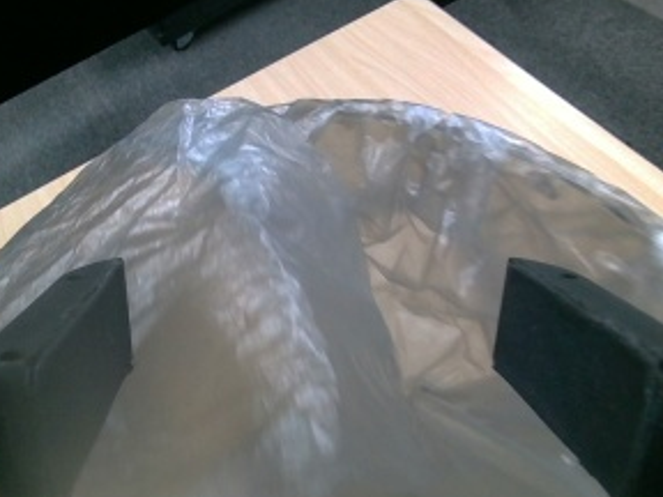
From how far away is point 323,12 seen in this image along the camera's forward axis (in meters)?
1.612

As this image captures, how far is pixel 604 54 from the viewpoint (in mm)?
1418

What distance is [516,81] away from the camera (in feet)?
1.621

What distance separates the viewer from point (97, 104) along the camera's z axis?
147.5 centimetres

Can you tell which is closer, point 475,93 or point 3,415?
point 3,415

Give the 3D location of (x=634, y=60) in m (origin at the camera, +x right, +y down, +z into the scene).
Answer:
(0.774, -0.485, 1.398)

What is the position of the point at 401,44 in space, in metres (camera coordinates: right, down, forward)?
(0.070, -0.209, 0.527)

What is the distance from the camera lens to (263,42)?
1.563 m

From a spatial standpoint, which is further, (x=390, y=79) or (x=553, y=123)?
(x=390, y=79)

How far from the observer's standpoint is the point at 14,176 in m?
1.357

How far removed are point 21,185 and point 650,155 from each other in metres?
1.622

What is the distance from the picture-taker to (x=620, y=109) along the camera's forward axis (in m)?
1.324

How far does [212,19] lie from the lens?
1602mm

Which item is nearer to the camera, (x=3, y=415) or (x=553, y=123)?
(x=3, y=415)

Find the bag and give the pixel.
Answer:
(265,325)

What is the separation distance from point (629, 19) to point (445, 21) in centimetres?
122.1

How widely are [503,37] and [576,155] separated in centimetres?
117.7

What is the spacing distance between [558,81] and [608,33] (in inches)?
8.97
